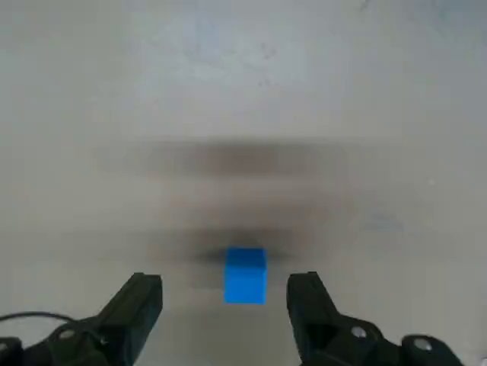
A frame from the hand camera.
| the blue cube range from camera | 9.5 in |
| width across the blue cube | 1.4 in |
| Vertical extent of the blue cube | 1.5 in |
